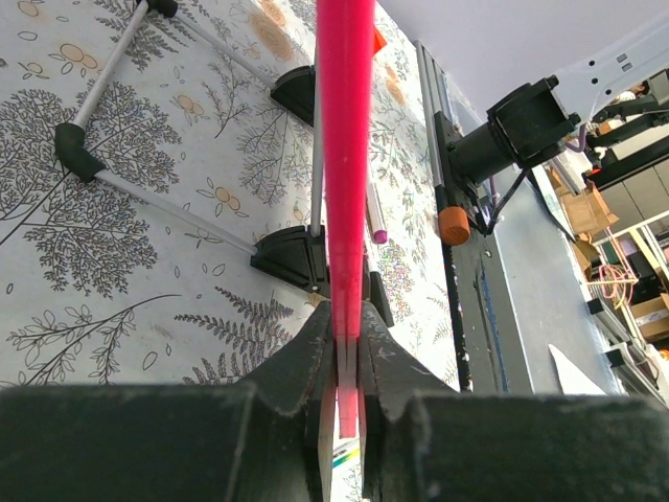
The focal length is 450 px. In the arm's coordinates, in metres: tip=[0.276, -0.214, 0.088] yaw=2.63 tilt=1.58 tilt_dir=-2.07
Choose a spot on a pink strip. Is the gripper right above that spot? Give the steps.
Pink strip: at (345, 107)
Where the gripper would land: (212, 386)
Error right in the image: about -0.068 m (measured in the arm's xy plane; from this camera angle, the point appears right of the landing spot)
Error up in the image: about -0.035 m (measured in the arm's xy plane; from this camera angle, the point appears above the landing spot)
Image right, in the arm's axes = (cos(yaw), sin(yaw)) = (cos(2.63), sin(2.63)) = (-0.872, 0.490)
Image up, in the arm's axes = (-sin(yaw), cos(yaw)) = (-0.490, -0.872)
Move = error right * image right + error up * image up = -0.068 * (-0.872, 0.490) + (-0.035) * (-0.490, -0.872) = (0.076, -0.003) m
New position = tip + move = (0.276, -0.214) + (0.076, -0.003) = (0.352, -0.217) m
Length of the move = sqrt(0.076^2 + (-0.003)^2) = 0.076 m
Lined up (within 0.02 m)? 0.076 >= 0.02, so no
